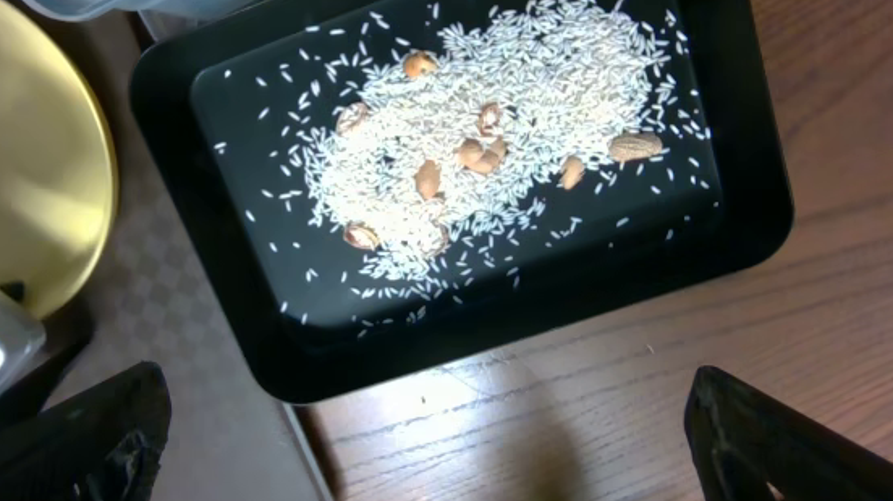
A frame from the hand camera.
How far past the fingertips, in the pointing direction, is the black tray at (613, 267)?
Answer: Roughly 0.18 m ahead of the tips.
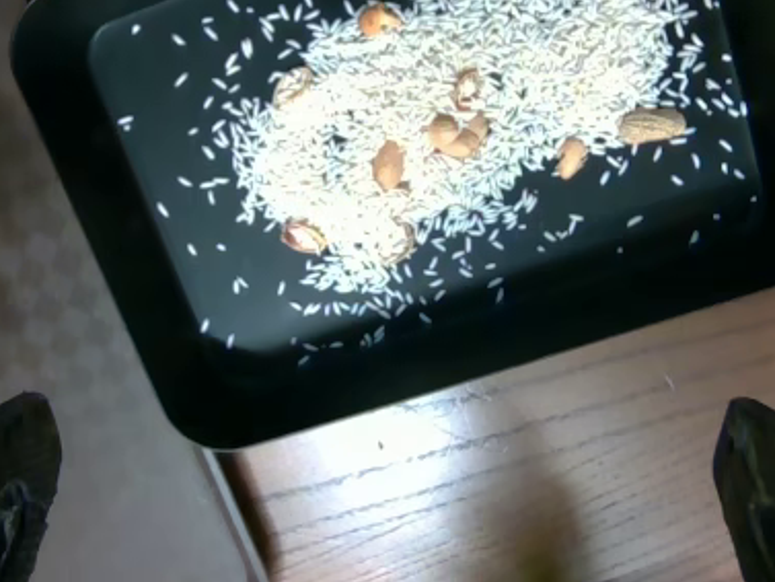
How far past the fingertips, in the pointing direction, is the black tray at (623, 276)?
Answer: Roughly 0.18 m ahead of the tips.
